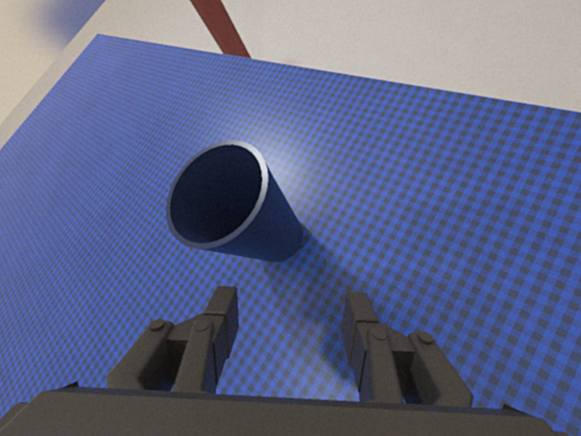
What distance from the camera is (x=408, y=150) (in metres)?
0.205

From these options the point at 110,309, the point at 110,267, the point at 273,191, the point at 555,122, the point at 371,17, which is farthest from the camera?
the point at 371,17

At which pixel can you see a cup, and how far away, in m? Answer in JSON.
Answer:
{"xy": [228, 201], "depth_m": 0.187}

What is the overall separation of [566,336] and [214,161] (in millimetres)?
230

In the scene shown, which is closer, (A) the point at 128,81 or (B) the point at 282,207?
(B) the point at 282,207

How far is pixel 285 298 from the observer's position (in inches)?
7.78

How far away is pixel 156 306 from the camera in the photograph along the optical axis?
0.239m

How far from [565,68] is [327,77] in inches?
50.46

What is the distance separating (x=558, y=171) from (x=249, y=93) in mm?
298

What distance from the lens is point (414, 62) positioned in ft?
3.858

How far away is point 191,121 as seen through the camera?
323mm

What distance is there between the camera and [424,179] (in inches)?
7.56

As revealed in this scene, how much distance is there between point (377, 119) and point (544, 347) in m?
0.198

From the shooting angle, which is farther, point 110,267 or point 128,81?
point 128,81

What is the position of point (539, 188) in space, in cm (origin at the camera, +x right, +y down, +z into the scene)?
(16.9, -2.0, 16.4)

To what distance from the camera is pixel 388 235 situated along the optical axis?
18.7cm

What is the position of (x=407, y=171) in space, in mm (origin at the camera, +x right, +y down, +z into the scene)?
(96, -38, 199)

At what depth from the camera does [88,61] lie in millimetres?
526
